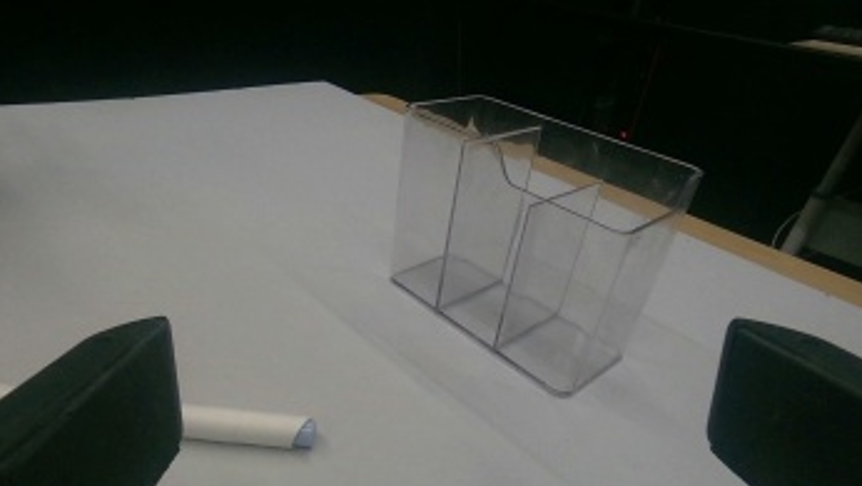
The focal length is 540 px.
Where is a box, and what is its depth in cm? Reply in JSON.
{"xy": [534, 235], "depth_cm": 23.0}
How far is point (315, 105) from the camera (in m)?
0.645
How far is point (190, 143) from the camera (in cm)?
49.3
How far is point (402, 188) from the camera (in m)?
0.287
